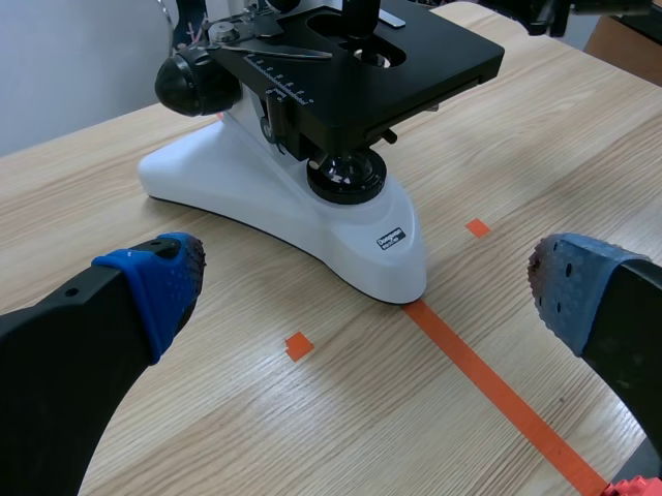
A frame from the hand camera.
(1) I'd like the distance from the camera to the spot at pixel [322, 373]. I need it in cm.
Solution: 30.6 centimeters
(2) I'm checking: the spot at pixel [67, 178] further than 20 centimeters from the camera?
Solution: yes
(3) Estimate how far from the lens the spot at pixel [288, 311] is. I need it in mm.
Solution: 339 millimeters
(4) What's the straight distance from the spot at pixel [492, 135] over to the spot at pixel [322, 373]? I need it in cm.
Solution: 36.3 centimeters
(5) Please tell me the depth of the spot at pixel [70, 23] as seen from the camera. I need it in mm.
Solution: 1065 millimeters
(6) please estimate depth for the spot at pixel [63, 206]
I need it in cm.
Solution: 40.8 centimeters
